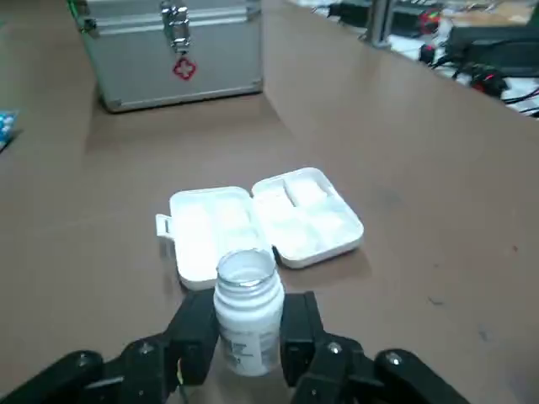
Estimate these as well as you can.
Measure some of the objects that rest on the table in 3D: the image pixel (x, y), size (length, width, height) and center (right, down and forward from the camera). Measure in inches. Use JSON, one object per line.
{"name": "white pill box", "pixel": [299, 214], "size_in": [6.4, 4.2, 1.2], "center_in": [-0.4, 0.8, 11.4]}

